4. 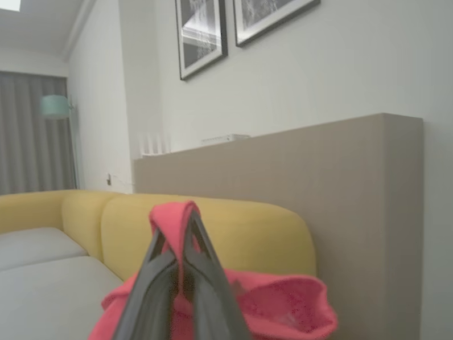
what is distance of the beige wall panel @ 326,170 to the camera Its depth is about 0.809 m.
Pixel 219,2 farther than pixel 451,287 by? Just about 0.641 m.
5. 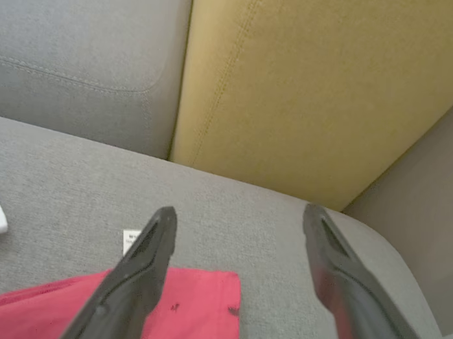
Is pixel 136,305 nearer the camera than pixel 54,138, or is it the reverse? I'd say pixel 136,305.
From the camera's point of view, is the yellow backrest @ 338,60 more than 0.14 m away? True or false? True
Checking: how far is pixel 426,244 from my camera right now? That's 0.403 m.
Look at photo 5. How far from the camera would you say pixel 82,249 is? It's 0.215 m away.
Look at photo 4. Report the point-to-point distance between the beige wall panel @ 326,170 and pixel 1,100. Straight line: 3.565 m.
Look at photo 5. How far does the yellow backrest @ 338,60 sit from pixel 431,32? It's about 0.091 m.
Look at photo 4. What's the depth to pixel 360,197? Maybe 0.746 m.
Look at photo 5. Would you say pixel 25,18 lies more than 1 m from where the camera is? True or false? False
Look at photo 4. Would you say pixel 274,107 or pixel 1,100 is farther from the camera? It's pixel 1,100.
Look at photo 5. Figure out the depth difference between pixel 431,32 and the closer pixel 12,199 It's 0.089 m farther away.
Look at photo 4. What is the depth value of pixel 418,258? 0.837 m or so.
